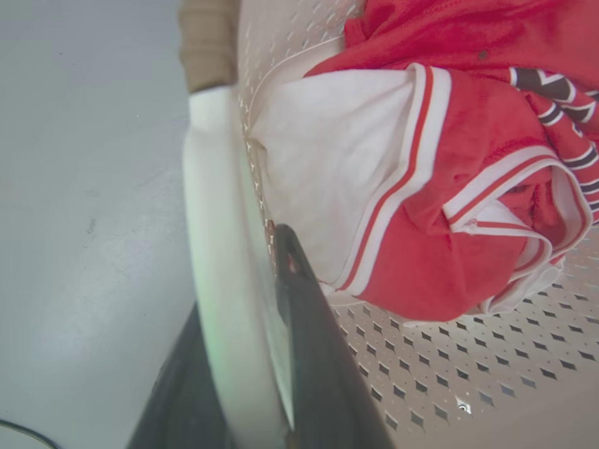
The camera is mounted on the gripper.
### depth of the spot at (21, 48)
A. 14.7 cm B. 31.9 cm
B.

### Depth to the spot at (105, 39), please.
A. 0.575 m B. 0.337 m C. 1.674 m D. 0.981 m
B.

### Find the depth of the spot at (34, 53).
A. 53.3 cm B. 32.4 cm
B.

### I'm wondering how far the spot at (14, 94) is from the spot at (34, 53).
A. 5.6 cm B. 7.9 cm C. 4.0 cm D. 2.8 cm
A.

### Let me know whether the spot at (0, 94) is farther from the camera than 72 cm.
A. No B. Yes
A.

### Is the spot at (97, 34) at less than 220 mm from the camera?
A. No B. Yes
A.

